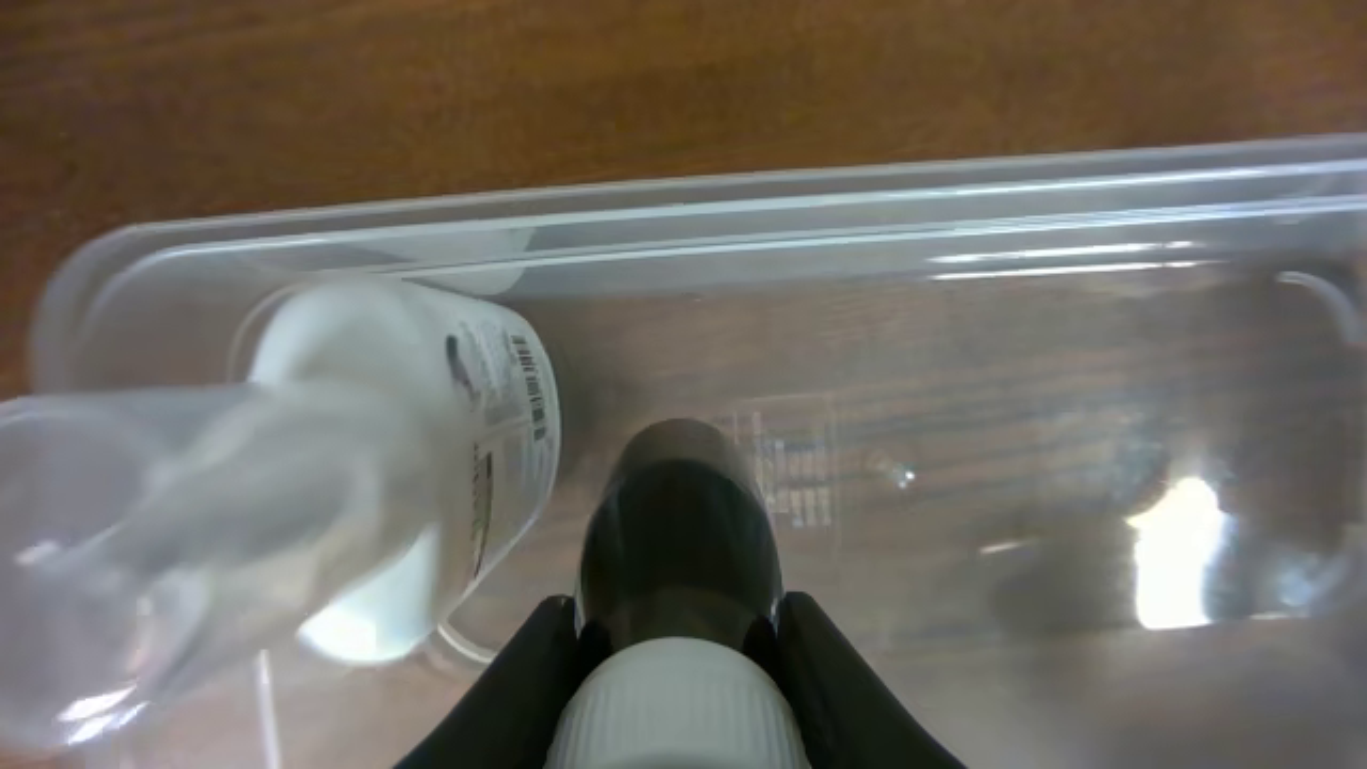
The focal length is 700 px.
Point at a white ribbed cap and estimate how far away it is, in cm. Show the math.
Position in the image: (676, 708)
Edges: (569, 703), (787, 703)
Size in pixels = 787 - 569 = 218 px
True size: about 2.3 cm
Distance = focal length * true size / size in pixels = 700 * 2.3 / 218 = 7.4 cm
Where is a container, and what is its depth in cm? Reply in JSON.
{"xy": [1017, 353], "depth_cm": 20.7}
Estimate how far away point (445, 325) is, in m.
0.120
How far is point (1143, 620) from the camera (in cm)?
21.3
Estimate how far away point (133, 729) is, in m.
0.211
